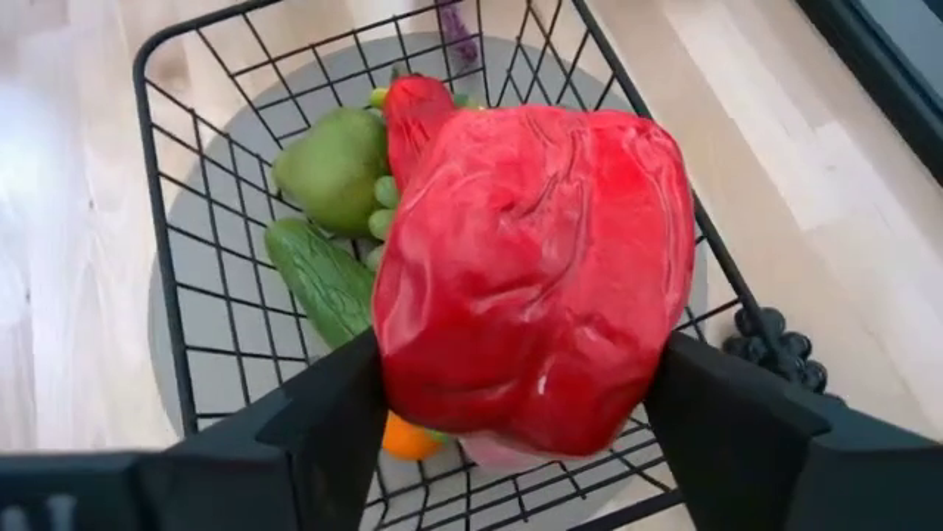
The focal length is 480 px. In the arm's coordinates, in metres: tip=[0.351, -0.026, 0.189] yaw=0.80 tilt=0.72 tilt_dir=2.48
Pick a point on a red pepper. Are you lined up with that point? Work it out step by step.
Red pepper: pixel (532, 289)
Where the gripper would land if it went straight down: (519, 346)
Offset right in the picture ≈ 0.002 m
Offset up in the picture ≈ 0.002 m
Picture right, in the arm's axes = (cos(yaw), sin(yaw)) = (cos(0.80), sin(0.80)) = (0.697, 0.717)
Picture up, in the arm's axes = (-sin(yaw), cos(yaw)) = (-0.717, 0.697)
Move = offset right × picture right + offset up × picture up = 0.002 × (0.697, 0.717) + 0.002 × (-0.717, 0.697) = (0.000, 0.003) m
Goal = tip + move = (0.351, -0.026) + (0.000, 0.003) = (0.351, -0.023) m
Distance to move = √(0.000² + 0.003²) = 0.003 m
Lined up (within 0.02 m)? 0.003 < 0.02, so yes
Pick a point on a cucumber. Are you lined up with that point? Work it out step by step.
Cucumber: pixel (329, 279)
Where the gripper would land if it went straight down: (519, 346)
Offset right in the picture ≈ -0.100 m
Offset up in the picture ≈ 0.059 m
Picture right, in the arm's axes = (cos(yaw), sin(yaw)) = (cos(0.80), sin(0.80)) = (0.697, 0.717)
Picture up, in the arm's axes = (-sin(yaw), cos(yaw)) = (-0.717, 0.697)
Move = offset right × picture right + offset up × picture up = -0.100 × (0.697, 0.717) + 0.059 × (-0.717, 0.697) = (-0.112, -0.031) m
Goal = tip + move = (0.351, -0.026) + (-0.112, -0.031) = (0.239, -0.057) m
Distance to move = √((-0.112)² + (-0.031)²) = 0.116 m
Lined up (within 0.02 m)? 0.116 ≥ 0.02, so no
